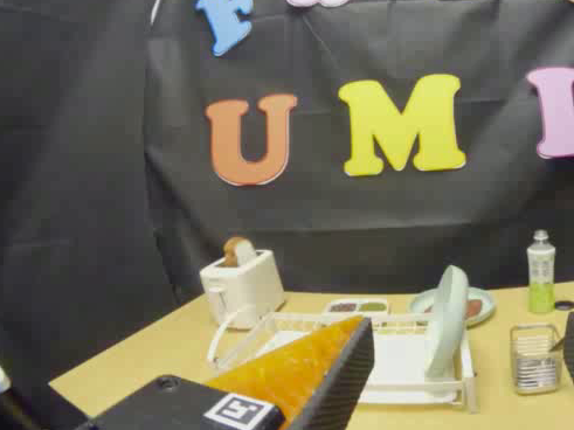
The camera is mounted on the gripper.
1. Please identify which of the white dish rack at (402, 367) and the spot at pixel (437, 33) is nearest the camera.
The white dish rack at (402, 367).
2. distance camera the spot at pixel (265, 175)
Approx. 1122 mm.
3. which one closer to camera, the white toaster at (241, 285) or the green bottle at (540, 274)?
The green bottle.
4. What's the distance from my viewpoint to the pale green plate at (449, 321)?
Approx. 439 mm.
5. Quick one: the spot at pixel (502, 66) or the spot at pixel (511, 360), which is farther out from the camera?
The spot at pixel (502, 66).
